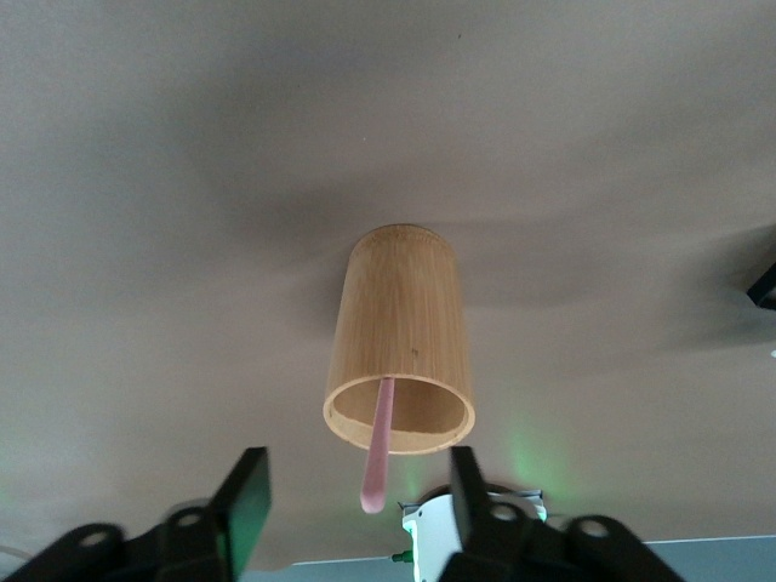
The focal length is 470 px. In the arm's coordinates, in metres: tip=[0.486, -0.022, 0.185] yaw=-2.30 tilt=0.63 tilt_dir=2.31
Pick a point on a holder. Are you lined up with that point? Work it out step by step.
Holder: at (400, 344)
Spot straight below the gripper: (389, 186)
Offset right in the picture ~ 0.011 m
Offset up in the picture ~ -0.035 m
Picture right, in the arm's axes = (cos(yaw), sin(yaw)) = (cos(-2.30), sin(-2.30)) = (-0.666, -0.746)
Picture up, in the arm's axes = (-sin(yaw), cos(yaw)) = (0.746, -0.666)
Move = offset right * picture right + offset up * picture up = 0.011 * (-0.666, -0.746) + (-0.035) * (0.746, -0.666) = (-0.033, 0.015) m
Target = tip + move = (0.486, -0.022) + (-0.033, 0.015) = (0.453, -0.007) m
Distance to move = sqrt((-0.033)**2 + 0.015**2) = 0.036 m
Lined up (within 0.02 m)? 0.036 >= 0.02, so no
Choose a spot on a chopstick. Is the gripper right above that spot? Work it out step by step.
Chopstick: at (377, 446)
Spot straight below the gripper: (389, 186)
Offset right in the picture ~ 0.004 m
Offset up in the picture ~ -0.025 m
Picture right, in the arm's axes = (cos(yaw), sin(yaw)) = (cos(-2.30), sin(-2.30)) = (-0.666, -0.746)
Picture up, in the arm's axes = (-sin(yaw), cos(yaw)) = (0.746, -0.666)
Move = offset right * picture right + offset up * picture up = 0.004 * (-0.666, -0.746) + (-0.025) * (0.746, -0.666) = (-0.021, 0.014) m
Target = tip + move = (0.486, -0.022) + (-0.021, 0.014) = (0.465, -0.008) m
Distance to move = sqrt((-0.021)**2 + 0.014**2) = 0.025 m
Lined up (within 0.02 m)? 0.025 >= 0.02, so no
